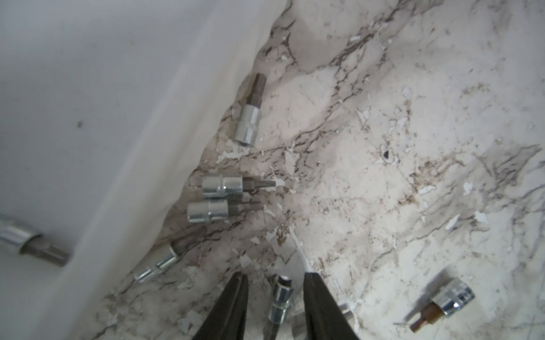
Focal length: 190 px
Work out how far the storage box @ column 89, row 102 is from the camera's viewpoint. Approx. 8.5 centimetres.
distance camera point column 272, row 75 Approx. 10.0 centimetres.
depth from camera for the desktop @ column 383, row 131 Approx. 10.9 centimetres.
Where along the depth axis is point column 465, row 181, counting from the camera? Approx. 11.7 centimetres.
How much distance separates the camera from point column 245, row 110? Approx. 9.3 centimetres.
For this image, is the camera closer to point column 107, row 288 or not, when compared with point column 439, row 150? Yes.
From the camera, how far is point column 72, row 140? Approx. 8.4 centimetres.
